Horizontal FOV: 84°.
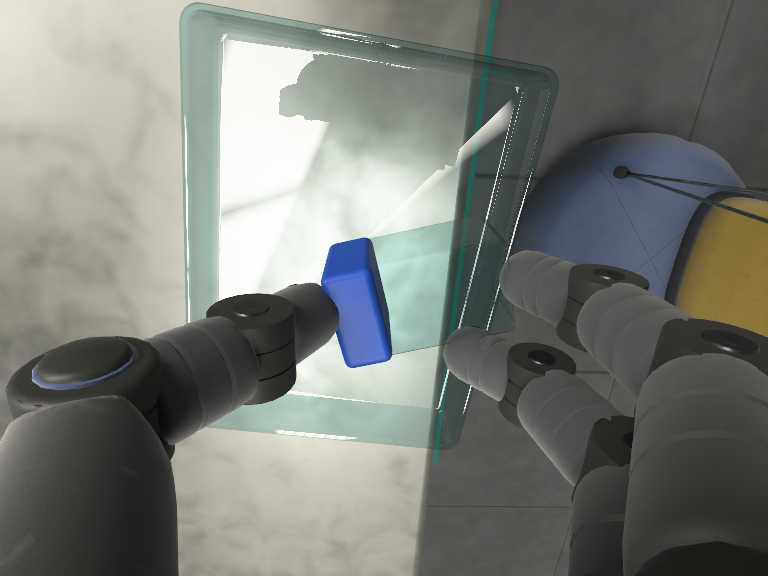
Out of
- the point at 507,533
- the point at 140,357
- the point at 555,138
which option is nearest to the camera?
the point at 140,357

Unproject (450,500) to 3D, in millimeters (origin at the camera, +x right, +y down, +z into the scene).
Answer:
(246, 787, 1572)

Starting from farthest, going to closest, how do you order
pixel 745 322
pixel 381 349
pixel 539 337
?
1. pixel 539 337
2. pixel 745 322
3. pixel 381 349

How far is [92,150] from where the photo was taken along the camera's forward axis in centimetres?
33.4

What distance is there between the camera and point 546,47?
1.011 m

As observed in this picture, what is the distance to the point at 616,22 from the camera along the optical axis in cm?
99.7

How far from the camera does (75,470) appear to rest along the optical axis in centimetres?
6.2

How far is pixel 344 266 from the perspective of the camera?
0.145m

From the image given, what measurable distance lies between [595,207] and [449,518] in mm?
1258

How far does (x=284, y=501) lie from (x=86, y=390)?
0.467 metres

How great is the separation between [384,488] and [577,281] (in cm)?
43.3

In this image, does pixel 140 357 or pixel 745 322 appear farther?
pixel 745 322

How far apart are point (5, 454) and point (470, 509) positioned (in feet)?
5.800

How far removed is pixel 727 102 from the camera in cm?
107.4

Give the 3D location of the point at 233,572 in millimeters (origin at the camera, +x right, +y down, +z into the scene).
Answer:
(-187, 354, 529)

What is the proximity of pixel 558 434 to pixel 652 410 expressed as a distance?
4.4cm

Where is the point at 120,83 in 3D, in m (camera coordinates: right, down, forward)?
(-0.197, -0.153, 0.317)

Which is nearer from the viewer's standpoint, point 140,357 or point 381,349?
point 140,357

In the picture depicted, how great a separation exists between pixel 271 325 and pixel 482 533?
1846 mm

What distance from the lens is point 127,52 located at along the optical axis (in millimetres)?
310

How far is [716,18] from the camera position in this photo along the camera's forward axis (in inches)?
39.42

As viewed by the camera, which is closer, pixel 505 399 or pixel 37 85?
pixel 505 399

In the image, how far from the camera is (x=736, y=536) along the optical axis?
0.149ft
